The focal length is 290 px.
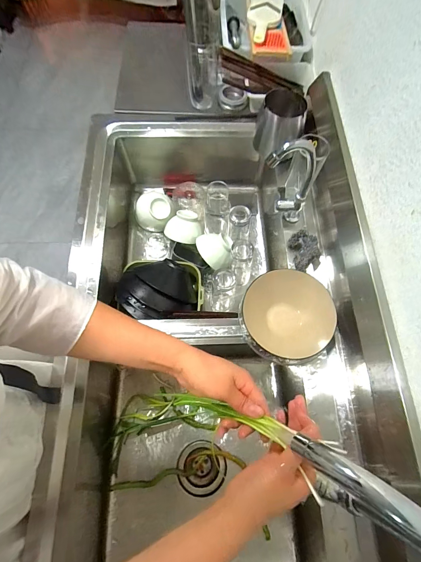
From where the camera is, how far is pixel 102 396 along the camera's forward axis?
68.2 cm

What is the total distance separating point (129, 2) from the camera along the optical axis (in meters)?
2.058

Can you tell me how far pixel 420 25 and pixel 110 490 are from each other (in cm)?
98.0

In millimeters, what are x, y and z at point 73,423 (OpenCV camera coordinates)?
(-257, 271, 533)

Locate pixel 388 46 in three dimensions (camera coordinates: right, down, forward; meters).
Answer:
(0.297, -0.386, 0.493)

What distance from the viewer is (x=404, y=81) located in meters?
0.439

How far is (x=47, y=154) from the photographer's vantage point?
1.651 m

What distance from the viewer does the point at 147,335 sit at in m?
0.351

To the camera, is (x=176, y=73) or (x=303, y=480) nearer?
(x=303, y=480)

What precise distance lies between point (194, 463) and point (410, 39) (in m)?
0.866

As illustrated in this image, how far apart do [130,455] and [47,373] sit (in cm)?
28.6

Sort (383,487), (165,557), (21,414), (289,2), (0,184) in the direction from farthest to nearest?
(0,184)
(289,2)
(21,414)
(165,557)
(383,487)

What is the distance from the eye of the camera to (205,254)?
0.737 meters

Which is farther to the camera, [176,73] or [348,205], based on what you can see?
[176,73]

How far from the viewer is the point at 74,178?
156.6 centimetres

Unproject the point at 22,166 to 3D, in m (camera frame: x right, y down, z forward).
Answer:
(-1.009, -0.606, 1.646)

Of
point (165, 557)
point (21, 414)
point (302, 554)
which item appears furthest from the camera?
point (302, 554)

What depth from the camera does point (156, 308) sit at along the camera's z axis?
62.3cm

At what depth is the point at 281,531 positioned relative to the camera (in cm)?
57.4

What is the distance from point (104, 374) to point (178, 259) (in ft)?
1.118

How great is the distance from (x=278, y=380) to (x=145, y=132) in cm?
72.4

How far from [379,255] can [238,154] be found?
615mm
